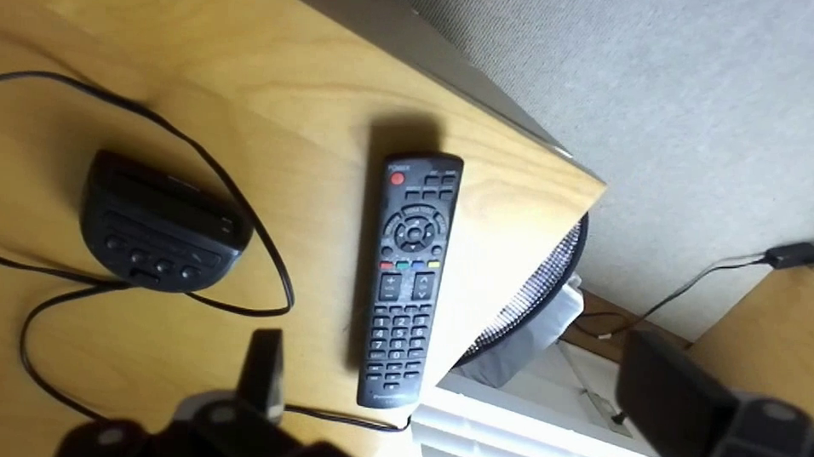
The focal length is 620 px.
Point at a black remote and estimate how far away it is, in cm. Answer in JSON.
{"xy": [409, 317], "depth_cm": 43.2}
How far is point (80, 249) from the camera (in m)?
0.403
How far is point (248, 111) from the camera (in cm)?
36.1
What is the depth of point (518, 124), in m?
0.407
